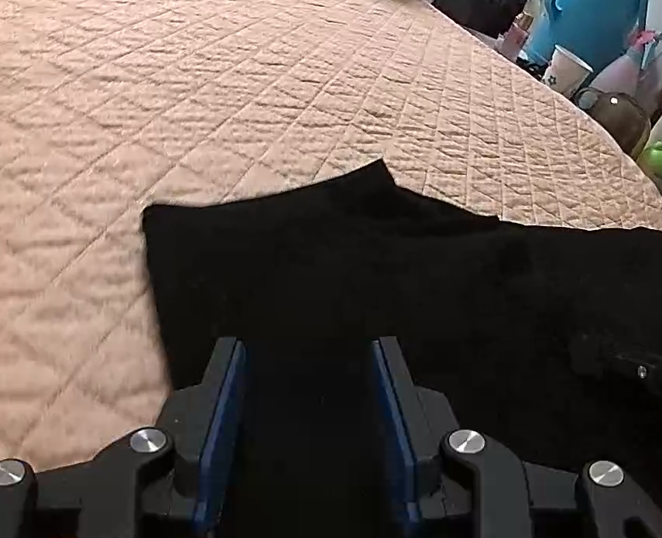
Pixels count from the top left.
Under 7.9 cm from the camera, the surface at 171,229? Nope.
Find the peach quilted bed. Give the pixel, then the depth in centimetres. 1,126, 18.7 cm
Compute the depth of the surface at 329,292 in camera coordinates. Roughly 18.4 cm.
